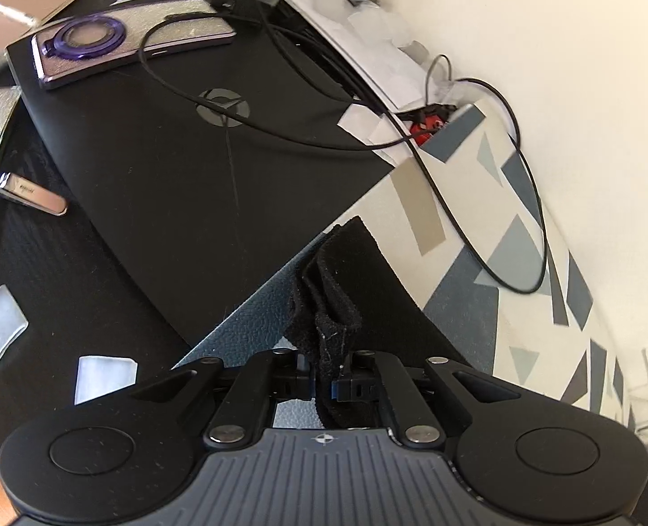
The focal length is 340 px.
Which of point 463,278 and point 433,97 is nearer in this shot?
point 463,278

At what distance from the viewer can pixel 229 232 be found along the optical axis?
17.6 cm

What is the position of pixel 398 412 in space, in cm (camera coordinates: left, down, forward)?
(-1.7, 3.4, 6.9)

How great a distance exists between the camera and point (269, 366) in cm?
9.6

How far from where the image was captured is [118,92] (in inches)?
6.61

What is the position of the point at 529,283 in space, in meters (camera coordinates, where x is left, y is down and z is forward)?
(-0.225, 0.024, 0.316)

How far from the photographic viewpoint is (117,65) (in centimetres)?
17.0

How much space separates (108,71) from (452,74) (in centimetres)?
41.3

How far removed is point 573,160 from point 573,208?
7.7cm

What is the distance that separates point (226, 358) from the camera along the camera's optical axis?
151mm

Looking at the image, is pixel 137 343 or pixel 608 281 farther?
pixel 608 281

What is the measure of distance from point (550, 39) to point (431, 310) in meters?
0.387

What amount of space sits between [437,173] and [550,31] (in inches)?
11.00

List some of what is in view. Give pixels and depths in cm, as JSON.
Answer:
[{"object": "patterned cover", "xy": [470, 213], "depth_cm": 29.7}, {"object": "closed black laptop", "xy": [178, 164], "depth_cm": 17.5}, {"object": "glittery phone", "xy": [129, 43], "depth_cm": 17.1}]

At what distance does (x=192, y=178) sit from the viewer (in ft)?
0.579

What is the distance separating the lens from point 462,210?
0.292 metres

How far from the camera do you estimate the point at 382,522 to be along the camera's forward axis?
0.128 ft

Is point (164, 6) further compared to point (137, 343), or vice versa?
point (164, 6)
